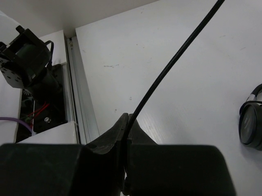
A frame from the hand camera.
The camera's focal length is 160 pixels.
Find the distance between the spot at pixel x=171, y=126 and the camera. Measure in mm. 291 mm
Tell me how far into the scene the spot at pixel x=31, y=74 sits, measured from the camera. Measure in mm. 283 mm
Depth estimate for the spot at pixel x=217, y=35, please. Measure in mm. 423 mm
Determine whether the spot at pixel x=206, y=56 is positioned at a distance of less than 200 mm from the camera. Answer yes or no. No
